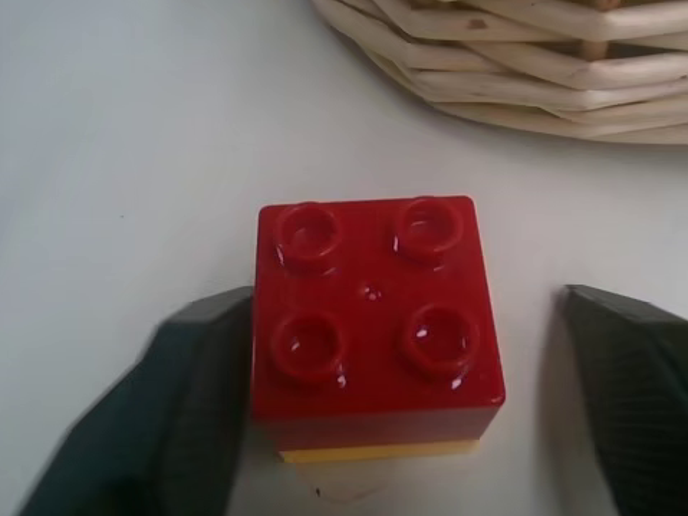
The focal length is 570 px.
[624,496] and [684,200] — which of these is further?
[684,200]

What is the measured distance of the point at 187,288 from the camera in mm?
110

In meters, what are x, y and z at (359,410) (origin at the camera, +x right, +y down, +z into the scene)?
(0.002, 0.020, 0.073)

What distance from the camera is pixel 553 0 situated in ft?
0.27

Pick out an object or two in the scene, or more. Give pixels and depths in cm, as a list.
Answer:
- small red cube [372,314]: 7.7 cm

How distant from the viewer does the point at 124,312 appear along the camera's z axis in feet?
0.36

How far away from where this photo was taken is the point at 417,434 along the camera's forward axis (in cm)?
8.2

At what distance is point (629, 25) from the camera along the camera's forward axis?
0.08 m

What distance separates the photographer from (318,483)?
0.09m

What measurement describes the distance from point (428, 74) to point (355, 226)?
0.124ft

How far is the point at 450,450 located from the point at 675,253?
0.186 ft

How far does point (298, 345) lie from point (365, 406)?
12mm

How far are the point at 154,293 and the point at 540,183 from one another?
0.257 ft

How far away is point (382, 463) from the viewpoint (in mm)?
93

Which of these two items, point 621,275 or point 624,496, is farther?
point 621,275

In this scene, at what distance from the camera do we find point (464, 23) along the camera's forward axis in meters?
0.09

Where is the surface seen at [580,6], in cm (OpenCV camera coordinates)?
(3.5, -3.7, 8.1)
